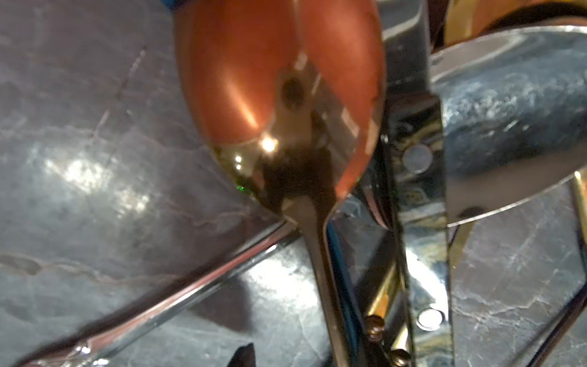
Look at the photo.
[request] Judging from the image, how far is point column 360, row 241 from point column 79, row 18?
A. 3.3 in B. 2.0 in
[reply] A
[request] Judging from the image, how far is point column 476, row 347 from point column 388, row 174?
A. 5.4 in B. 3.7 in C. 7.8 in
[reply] B
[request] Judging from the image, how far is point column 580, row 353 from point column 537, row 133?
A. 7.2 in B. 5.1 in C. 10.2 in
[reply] B
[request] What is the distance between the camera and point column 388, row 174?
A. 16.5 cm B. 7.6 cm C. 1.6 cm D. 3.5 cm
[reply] B
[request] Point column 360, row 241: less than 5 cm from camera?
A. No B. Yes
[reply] A
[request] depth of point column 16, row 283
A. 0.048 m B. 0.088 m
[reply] B
